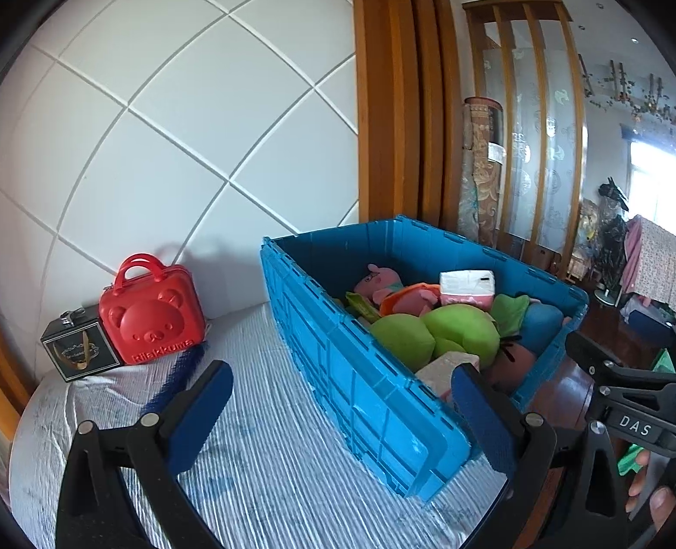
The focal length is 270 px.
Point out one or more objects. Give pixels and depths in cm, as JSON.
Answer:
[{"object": "counter", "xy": [263, 461], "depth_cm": 37.6}]

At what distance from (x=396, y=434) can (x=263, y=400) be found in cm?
40.1

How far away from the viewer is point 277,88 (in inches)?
25.35

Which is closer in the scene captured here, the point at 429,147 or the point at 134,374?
the point at 134,374

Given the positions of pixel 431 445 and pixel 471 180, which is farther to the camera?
pixel 471 180

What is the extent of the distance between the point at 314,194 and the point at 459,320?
65.7cm

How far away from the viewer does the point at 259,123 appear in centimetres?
66.4

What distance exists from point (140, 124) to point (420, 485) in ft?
3.023

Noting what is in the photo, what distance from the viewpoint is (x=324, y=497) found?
12.44 inches

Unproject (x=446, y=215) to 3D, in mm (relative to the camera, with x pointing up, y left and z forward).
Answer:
(248, -449, 1021)

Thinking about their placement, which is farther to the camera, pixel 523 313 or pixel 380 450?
pixel 523 313

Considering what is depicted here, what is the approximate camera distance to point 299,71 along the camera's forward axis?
2.130 ft

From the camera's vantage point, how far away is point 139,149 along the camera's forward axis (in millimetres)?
505

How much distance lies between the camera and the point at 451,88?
2.581ft

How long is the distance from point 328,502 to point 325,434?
0.144 metres

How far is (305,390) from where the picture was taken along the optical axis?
0.541 meters

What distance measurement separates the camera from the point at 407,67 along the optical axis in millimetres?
665

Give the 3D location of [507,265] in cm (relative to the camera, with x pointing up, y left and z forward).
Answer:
(2.2, -33.1, 44.3)
